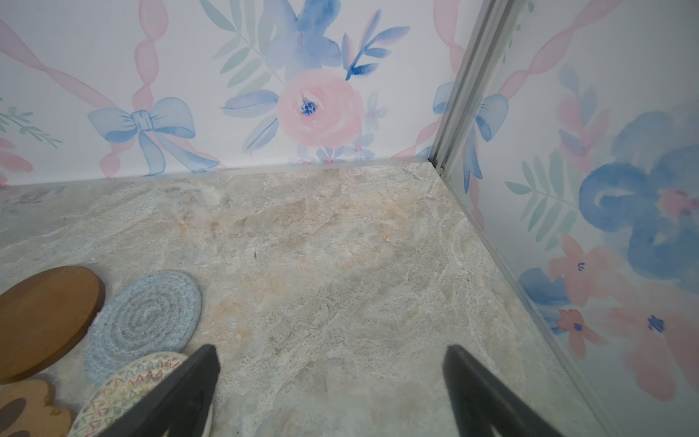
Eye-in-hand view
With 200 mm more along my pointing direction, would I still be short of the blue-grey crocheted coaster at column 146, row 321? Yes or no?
No.
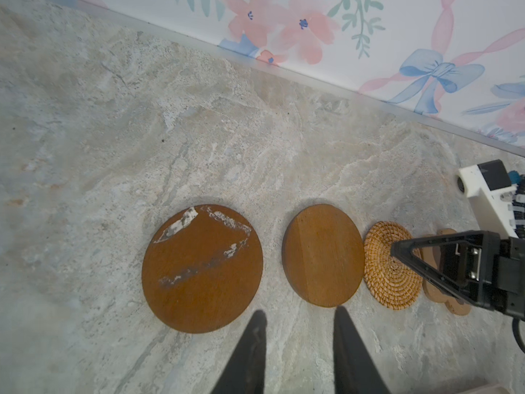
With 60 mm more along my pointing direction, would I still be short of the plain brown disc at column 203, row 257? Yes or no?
Yes.
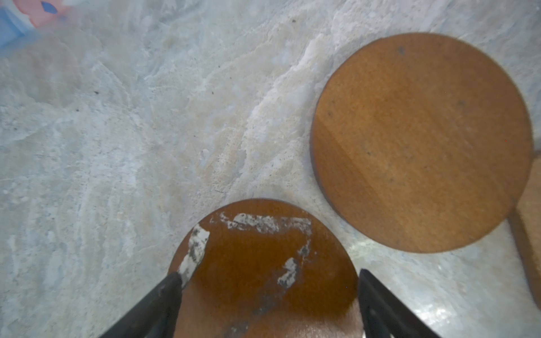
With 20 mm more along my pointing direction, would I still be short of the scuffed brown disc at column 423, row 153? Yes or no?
Yes.
